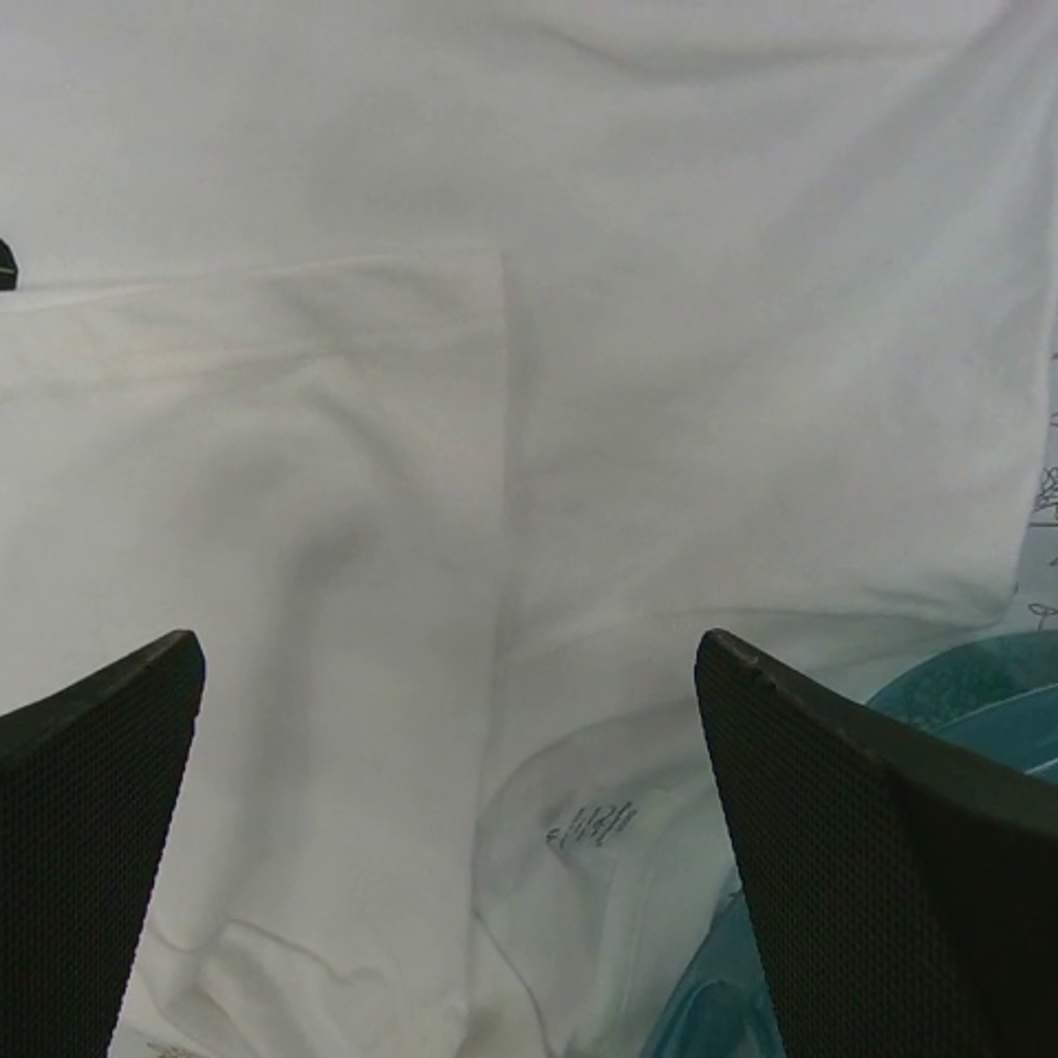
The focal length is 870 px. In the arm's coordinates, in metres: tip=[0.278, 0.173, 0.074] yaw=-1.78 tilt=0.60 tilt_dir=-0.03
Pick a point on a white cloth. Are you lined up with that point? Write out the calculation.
White cloth: at (774, 225)
Spot straight below the gripper: (481, 547)
Error right in the picture ≈ 0.060 m
Error up in the picture ≈ 0.073 m
Picture right, in the arm's axes = (cos(yaw), sin(yaw)) = (cos(-1.78), sin(-1.78)) = (-0.208, -0.978)
Picture up, in the arm's axes = (-sin(yaw), cos(yaw)) = (0.978, -0.208)
Move = error right × picture right + error up × picture up = 0.060 × (-0.208, -0.978) + 0.073 × (0.978, -0.208) = (0.059, -0.074) m
Goal = tip + move = (0.278, 0.173) + (0.059, -0.074) = (0.337, 0.099) m
Length of the move = √(0.059² + (-0.074)²) = 0.095 m
Lined up (within 0.02 m)? 0.095 ≥ 0.02, so no
